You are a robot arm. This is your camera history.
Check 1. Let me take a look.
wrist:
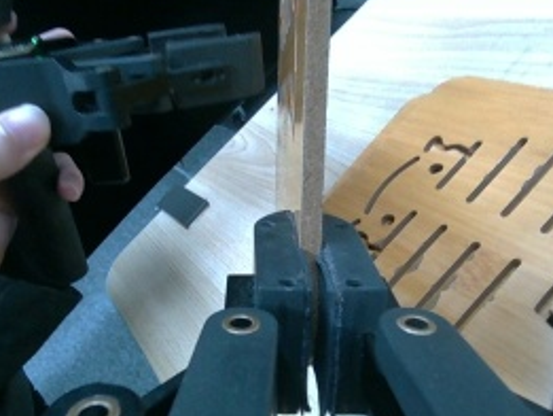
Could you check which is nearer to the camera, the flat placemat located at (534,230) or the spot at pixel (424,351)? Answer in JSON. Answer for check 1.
{"result": "spot at pixel (424,351)"}
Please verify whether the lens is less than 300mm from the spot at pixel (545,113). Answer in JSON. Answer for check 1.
{"result": true}
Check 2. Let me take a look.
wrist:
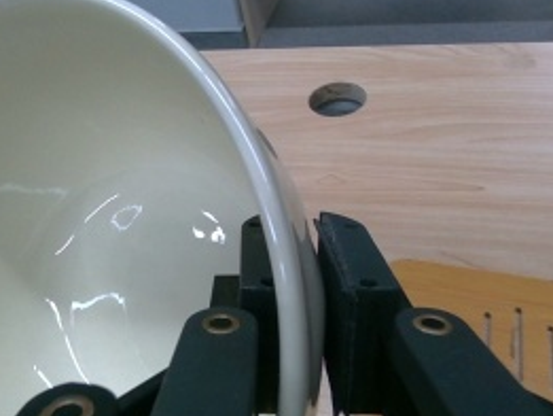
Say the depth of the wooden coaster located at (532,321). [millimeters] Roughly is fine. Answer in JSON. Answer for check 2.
{"result_mm": 242}
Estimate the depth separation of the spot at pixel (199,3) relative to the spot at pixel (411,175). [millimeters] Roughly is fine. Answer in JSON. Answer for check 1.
{"result_mm": 930}
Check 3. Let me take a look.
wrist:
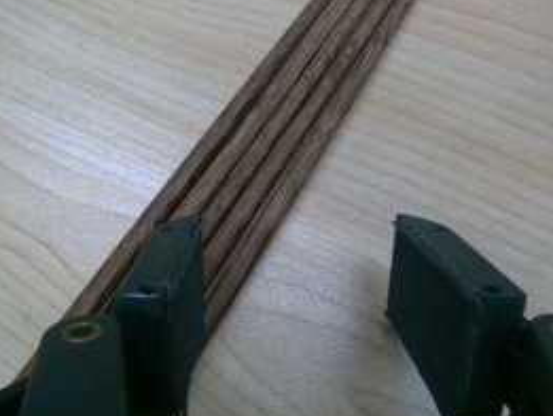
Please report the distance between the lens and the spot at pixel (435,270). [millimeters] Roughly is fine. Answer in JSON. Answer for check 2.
{"result_mm": 271}
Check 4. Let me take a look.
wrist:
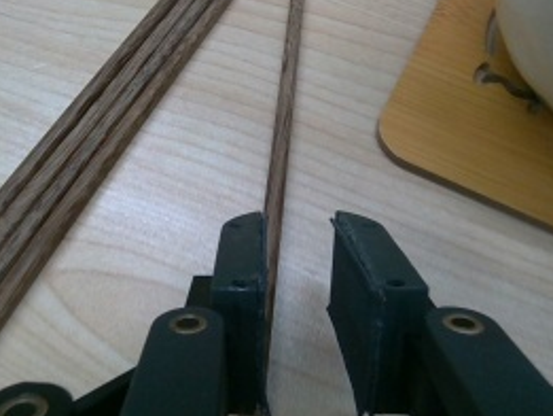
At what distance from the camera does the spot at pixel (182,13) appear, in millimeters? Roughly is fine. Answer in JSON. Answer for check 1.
{"result_mm": 1125}
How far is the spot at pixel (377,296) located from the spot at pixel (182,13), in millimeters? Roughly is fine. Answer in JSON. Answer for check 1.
{"result_mm": 1179}
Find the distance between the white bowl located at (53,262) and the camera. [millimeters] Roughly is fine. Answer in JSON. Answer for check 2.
{"result_mm": 161}
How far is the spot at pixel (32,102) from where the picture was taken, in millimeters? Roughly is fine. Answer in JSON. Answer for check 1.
{"result_mm": 160}
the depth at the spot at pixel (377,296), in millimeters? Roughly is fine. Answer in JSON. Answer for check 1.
{"result_mm": 81}
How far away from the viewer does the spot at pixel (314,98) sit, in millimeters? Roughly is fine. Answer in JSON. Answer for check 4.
{"result_mm": 155}
